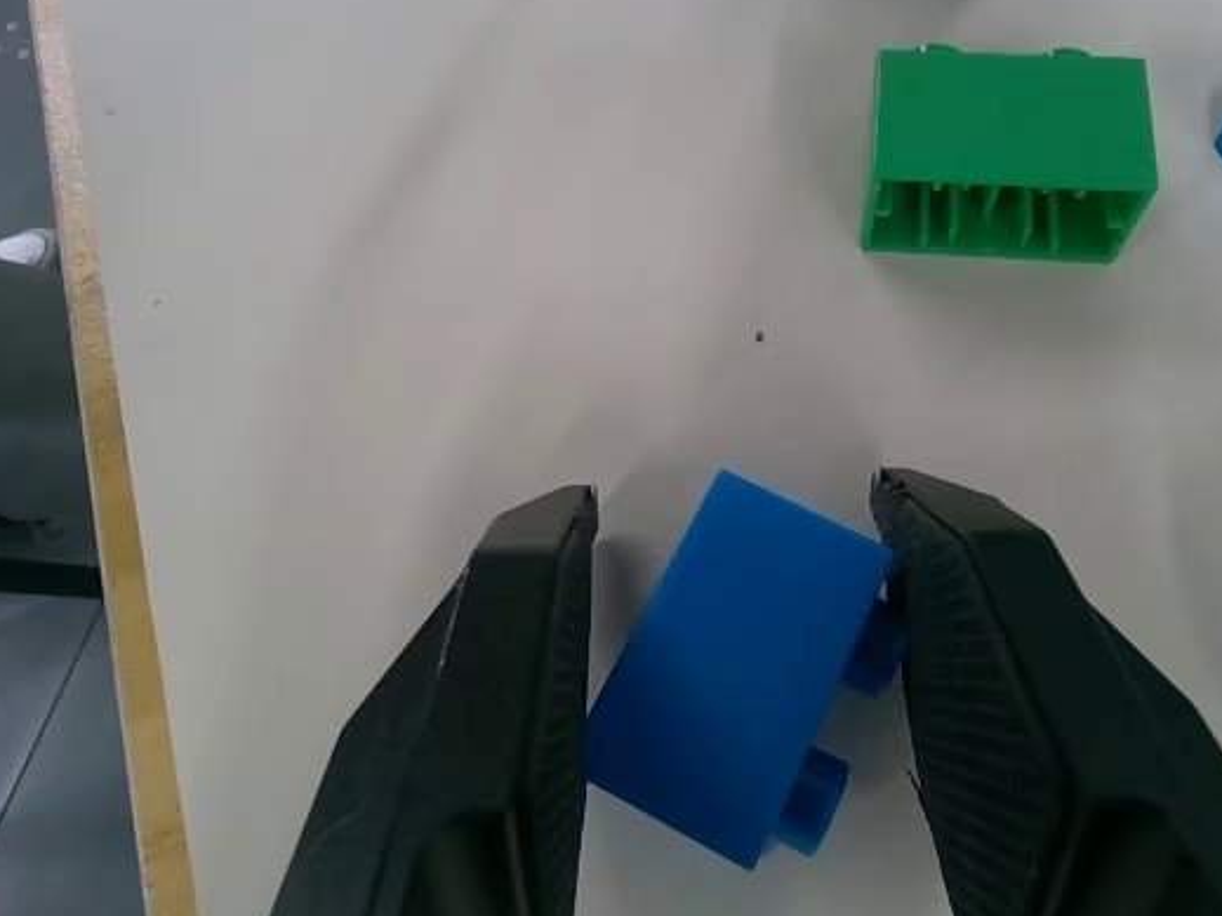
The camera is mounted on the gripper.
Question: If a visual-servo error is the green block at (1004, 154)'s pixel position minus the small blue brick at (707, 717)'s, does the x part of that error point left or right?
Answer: right

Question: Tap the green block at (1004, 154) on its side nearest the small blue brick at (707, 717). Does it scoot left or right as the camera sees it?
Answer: right

